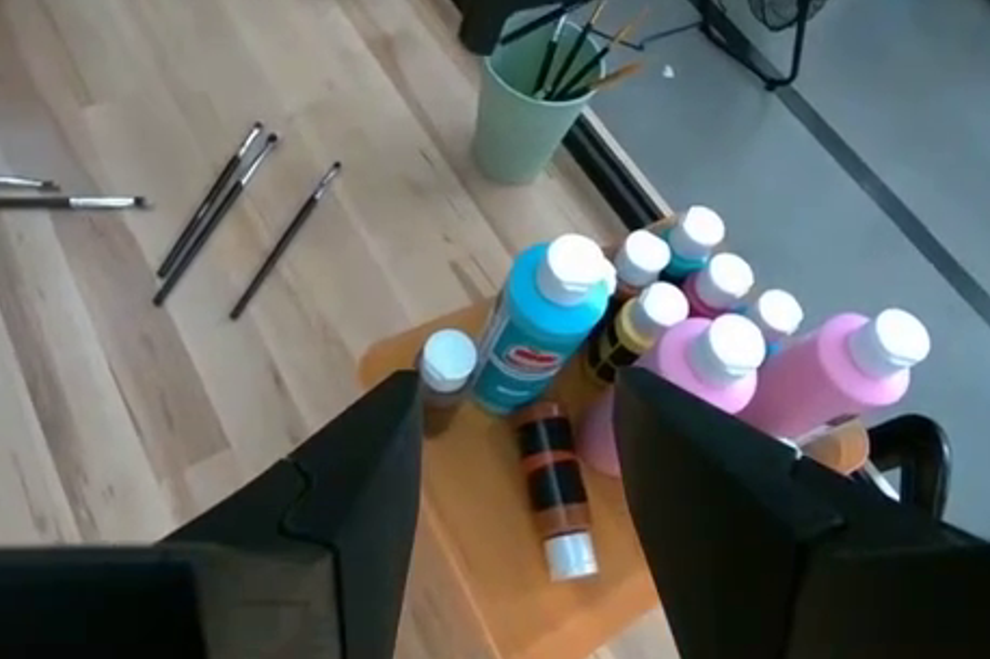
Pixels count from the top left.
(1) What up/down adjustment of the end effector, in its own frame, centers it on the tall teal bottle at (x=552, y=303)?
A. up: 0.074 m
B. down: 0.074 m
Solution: B.
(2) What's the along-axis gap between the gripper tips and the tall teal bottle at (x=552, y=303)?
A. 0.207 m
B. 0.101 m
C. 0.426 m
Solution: A.
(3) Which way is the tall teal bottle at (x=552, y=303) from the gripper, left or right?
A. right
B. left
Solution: A.
